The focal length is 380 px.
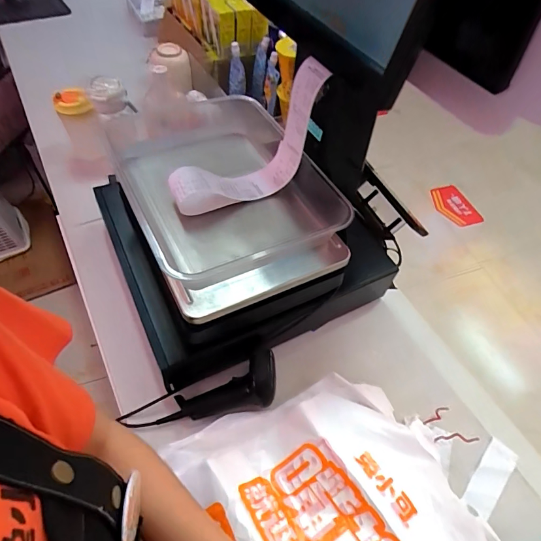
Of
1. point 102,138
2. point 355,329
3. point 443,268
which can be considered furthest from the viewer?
point 443,268

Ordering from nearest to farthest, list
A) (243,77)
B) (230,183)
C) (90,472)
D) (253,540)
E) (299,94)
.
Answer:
(90,472) → (253,540) → (299,94) → (230,183) → (243,77)

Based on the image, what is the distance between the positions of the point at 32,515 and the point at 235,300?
31.1 centimetres

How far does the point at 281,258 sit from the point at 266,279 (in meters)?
0.042

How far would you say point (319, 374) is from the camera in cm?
60.8

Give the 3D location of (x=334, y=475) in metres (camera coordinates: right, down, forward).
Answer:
(0.084, 0.270, 0.495)

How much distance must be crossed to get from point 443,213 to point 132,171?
1.562 metres

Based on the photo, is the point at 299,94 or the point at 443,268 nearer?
the point at 299,94

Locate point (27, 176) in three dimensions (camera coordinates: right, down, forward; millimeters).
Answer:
(-1075, -417, 1660)

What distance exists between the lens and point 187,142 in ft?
2.192

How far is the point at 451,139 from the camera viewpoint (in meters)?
1.715

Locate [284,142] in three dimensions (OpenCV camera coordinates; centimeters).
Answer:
(2.2, -19.6, 57.6)

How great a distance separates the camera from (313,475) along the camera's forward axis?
50.0 cm

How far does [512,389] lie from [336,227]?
3.754ft

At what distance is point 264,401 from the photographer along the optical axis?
1.856 feet

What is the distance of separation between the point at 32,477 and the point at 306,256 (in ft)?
1.313

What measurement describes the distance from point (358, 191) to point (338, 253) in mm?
254

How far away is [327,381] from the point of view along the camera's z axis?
0.589m

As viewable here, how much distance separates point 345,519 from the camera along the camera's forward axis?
1.551 ft

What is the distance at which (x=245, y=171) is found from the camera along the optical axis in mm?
617

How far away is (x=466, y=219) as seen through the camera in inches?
69.14

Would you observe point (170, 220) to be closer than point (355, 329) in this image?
Yes

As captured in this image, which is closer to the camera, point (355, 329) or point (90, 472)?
point (90, 472)
